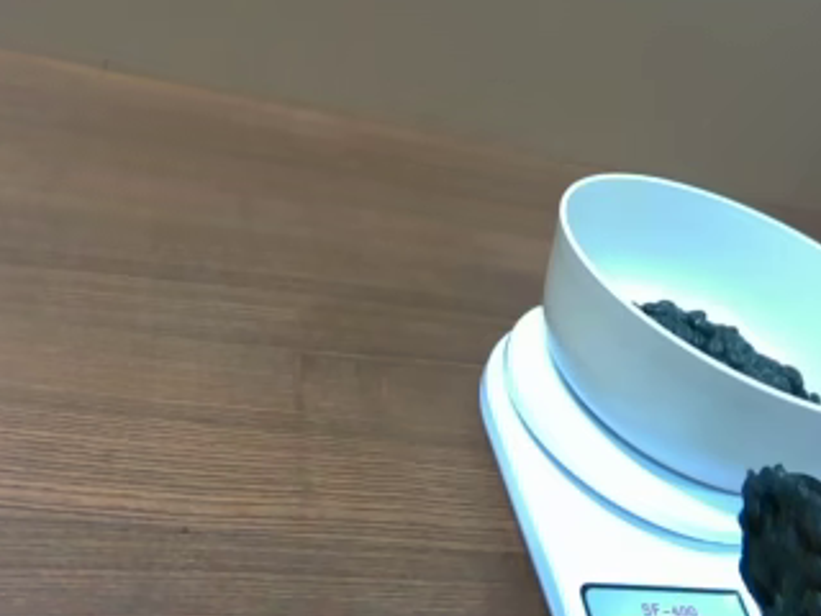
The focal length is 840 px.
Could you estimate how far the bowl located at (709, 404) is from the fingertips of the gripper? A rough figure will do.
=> 23 cm
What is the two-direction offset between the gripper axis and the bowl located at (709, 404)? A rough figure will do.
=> 12 cm to the right and 11 cm down
